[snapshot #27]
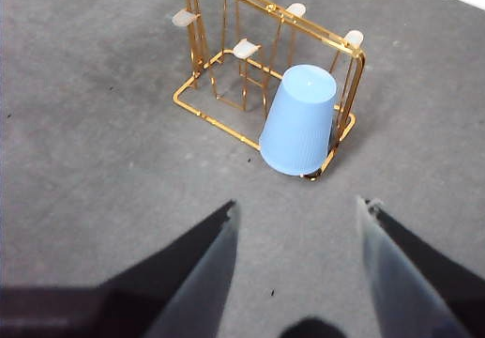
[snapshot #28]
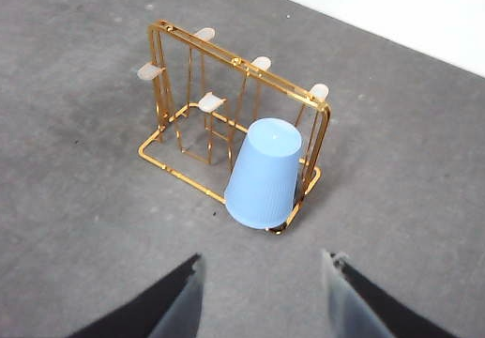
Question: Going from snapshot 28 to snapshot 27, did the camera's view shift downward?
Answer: yes

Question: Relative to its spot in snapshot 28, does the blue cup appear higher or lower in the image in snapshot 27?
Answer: higher

